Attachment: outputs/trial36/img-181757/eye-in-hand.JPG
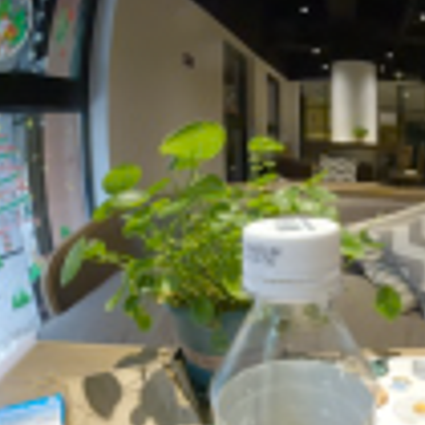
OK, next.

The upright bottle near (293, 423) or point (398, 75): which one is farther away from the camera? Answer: Point (398, 75).
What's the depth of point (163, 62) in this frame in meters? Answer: 2.28 meters.
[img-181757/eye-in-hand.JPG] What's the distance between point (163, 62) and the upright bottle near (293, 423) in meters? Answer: 2.50 meters.
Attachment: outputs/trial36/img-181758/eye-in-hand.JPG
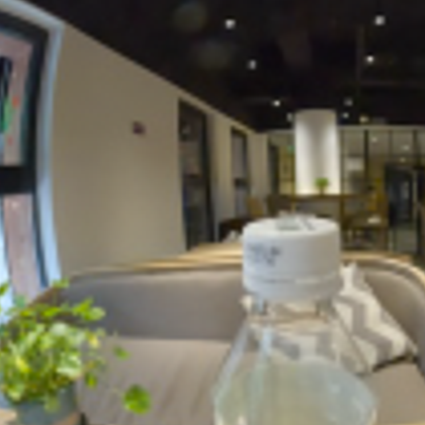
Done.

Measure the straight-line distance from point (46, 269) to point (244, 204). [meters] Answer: 4.39 meters.
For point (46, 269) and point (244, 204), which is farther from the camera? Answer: Point (244, 204).
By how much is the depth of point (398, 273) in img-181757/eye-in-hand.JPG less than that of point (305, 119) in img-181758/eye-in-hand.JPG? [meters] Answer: 4.12 meters.
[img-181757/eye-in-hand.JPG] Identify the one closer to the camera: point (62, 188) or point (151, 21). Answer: Point (62, 188).
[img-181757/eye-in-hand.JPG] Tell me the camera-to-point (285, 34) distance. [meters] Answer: 4.62 meters.
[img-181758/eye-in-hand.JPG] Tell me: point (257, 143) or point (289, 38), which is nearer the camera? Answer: Point (289, 38).
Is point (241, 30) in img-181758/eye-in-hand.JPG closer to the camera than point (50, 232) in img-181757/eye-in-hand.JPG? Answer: No.
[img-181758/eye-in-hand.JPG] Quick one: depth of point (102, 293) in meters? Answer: 1.64 meters.
